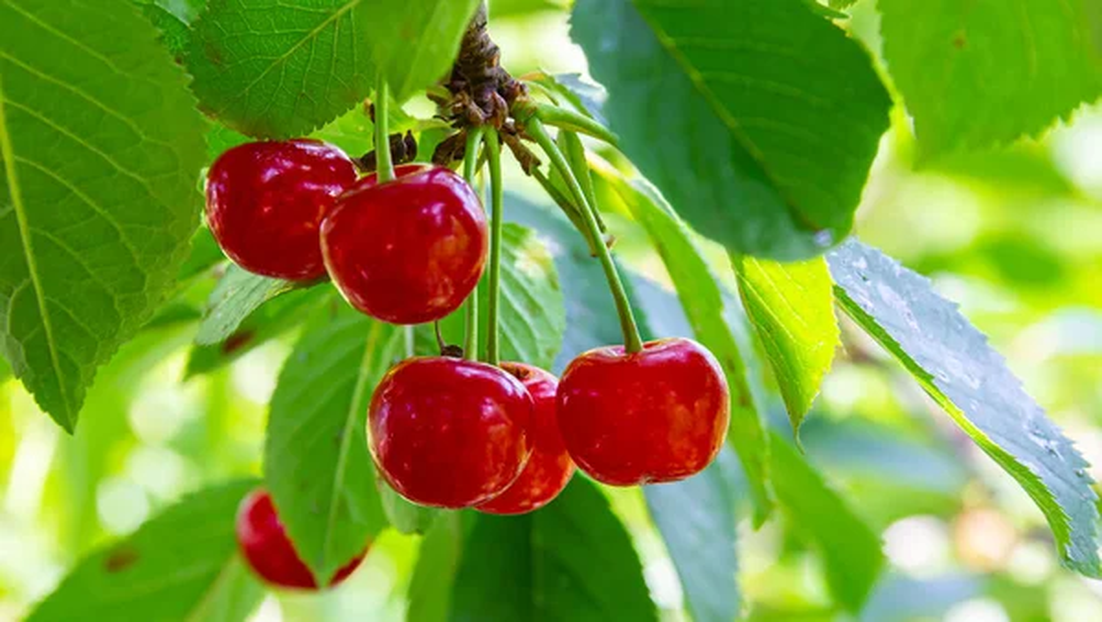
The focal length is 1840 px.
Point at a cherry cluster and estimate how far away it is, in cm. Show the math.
Position in the image: (452, 393)
Opposite edges: (210, 177), (669, 481)
Apparent size = sqrt((669 - 210)^2 + (481 - 177)^2) = 551 px
Real size: about 7.1 cm
Depth = focal length * real size / apparent size = 1840 * 7.1 / 551 = 23.7 cm
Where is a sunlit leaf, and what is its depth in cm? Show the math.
Position in the image: (972, 391)
Opposite edges: (843, 244), (1101, 571)
Apparent size = sqrt((1101 - 843)^2 + (571 - 244)^2) = 417 px
Real size: about 6.0 cm
Depth = focal length * real size / apparent size = 1840 * 6.0 / 417 = 26.5 cm
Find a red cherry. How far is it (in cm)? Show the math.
Position in the image: (643, 411)
Opposite edges: (559, 422), (730, 399)
Apparent size = sqrt((730 - 559)^2 + (422 - 399)^2) = 173 px
Real size: about 2.3 cm
Depth = focal length * real size / apparent size = 1840 * 2.3 / 173 = 24.5 cm
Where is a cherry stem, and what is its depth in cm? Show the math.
Position in the image: (494, 243)
Opposite edges: (493, 364), (494, 131)
Apparent size = sqrt((494 - 493)^2 + (364 - 131)^2) = 233 px
Real size: about 3.2 cm
Depth = focal length * real size / apparent size = 1840 * 3.2 / 233 = 25.3 cm
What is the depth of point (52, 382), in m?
0.238
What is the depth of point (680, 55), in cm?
22.0
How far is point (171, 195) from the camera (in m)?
0.233
